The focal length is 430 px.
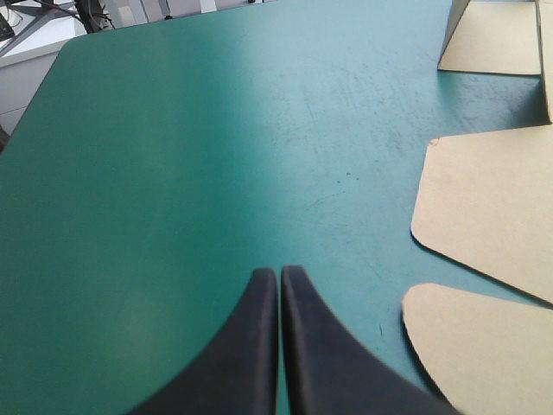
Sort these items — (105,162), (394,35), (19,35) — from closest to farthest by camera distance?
1. (105,162)
2. (394,35)
3. (19,35)

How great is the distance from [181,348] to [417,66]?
39.2cm

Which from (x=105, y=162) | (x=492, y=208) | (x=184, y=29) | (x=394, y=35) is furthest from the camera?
(x=184, y=29)

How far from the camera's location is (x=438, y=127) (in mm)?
405

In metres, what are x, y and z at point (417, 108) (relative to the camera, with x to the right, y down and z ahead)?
(0.145, -0.078, 0.431)

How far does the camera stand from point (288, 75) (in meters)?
0.516

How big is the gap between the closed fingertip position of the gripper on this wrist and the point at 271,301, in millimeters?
25

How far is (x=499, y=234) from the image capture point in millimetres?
308

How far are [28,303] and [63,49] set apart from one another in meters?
0.478

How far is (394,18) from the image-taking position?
583 millimetres

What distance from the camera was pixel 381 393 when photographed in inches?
2.43

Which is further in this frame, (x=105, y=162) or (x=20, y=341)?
(x=105, y=162)

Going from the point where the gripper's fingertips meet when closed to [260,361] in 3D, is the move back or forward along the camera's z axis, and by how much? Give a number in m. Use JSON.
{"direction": "back", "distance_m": 0.047}

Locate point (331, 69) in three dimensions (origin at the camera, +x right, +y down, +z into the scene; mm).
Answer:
(70, -140, 512)

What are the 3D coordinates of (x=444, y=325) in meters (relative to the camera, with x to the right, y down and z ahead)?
(0.105, 0.086, 0.265)

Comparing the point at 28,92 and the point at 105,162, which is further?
the point at 28,92

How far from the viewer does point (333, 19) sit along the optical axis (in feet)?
2.003

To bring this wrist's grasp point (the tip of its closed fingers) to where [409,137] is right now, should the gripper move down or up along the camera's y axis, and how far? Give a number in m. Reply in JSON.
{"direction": "up", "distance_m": 0.078}

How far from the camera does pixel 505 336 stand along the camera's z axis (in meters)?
0.255

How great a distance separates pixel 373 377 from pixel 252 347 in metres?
0.022

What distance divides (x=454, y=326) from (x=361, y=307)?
0.056 metres

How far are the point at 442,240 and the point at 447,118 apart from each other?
153 mm

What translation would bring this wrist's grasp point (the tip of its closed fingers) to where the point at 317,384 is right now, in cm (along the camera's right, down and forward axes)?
(0.5, -0.2, -5.5)

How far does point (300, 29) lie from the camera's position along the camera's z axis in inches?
23.71

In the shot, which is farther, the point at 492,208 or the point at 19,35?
the point at 19,35

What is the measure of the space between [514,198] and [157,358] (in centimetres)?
28.3

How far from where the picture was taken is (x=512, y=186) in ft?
1.114
